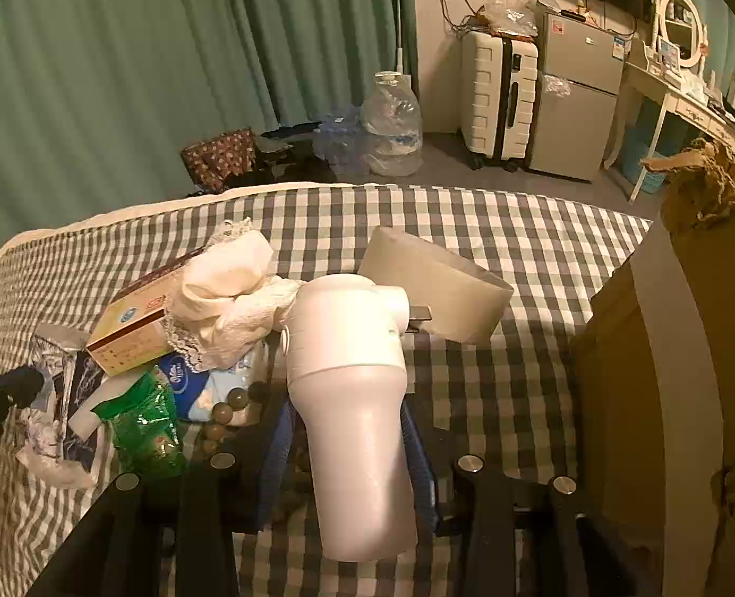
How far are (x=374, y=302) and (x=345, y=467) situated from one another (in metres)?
0.056

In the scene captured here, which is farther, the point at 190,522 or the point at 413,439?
the point at 413,439

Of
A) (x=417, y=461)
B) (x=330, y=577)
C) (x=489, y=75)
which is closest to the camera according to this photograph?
(x=417, y=461)

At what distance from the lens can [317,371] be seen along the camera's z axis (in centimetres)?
9.4

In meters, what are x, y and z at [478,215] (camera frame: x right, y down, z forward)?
(0.096, -0.072, 0.262)

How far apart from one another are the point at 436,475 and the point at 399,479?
0.021 m

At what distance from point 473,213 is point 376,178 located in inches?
45.75

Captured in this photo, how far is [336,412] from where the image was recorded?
0.297 feet

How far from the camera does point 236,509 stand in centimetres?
5.9

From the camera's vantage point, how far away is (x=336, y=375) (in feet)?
0.303

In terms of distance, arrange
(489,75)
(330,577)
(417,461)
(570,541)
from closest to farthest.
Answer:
(570,541)
(417,461)
(330,577)
(489,75)

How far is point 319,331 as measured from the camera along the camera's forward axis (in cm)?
10.1

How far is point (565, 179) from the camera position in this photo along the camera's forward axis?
1.362 m

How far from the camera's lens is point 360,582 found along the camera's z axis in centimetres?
12.4

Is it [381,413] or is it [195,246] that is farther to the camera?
[195,246]

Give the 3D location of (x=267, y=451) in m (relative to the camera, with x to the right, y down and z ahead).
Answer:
(-0.026, 0.040, 0.076)

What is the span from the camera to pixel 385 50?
1.085 metres

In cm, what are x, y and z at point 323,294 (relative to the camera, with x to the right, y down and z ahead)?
(-1.5, -0.1, 11.0)

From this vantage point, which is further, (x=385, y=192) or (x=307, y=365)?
(x=385, y=192)

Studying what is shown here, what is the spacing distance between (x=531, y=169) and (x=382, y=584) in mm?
1727

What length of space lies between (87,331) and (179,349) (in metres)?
0.167

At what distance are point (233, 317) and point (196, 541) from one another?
10.6 centimetres

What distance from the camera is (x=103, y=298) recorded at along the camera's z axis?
0.223m
